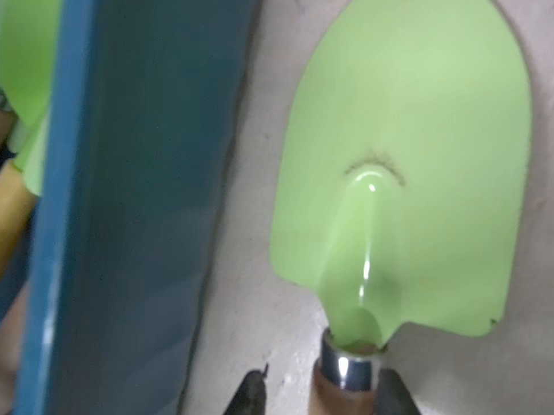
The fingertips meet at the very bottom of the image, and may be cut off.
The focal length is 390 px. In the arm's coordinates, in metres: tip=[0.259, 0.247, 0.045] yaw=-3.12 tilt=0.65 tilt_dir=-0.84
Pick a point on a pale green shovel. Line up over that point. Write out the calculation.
Pale green shovel: pixel (403, 148)
Going straight down, the gripper lands at: (337, 384)
Offset right in the picture ≈ 0.014 m
Offset up in the picture ≈ 0.059 m
Picture right, in the arm's axes = (cos(yaw), sin(yaw)) = (cos(-3.12), sin(-3.12)) = (-1.000, -0.022)
Picture up, in the arm's axes = (-sin(yaw), cos(yaw)) = (0.022, -1.000)
Move = offset right * picture right + offset up * picture up = 0.014 * (-1.000, -0.022) + 0.059 * (0.022, -1.000) = (-0.013, -0.059) m
Goal = tip + move = (0.259, 0.247) + (-0.013, -0.059) = (0.246, 0.188) m
Distance to move = sqrt((-0.013)^2 + (-0.059)^2) = 0.060 m
Lined up before the move (within 0.02 m)? 0.060 >= 0.02, so no
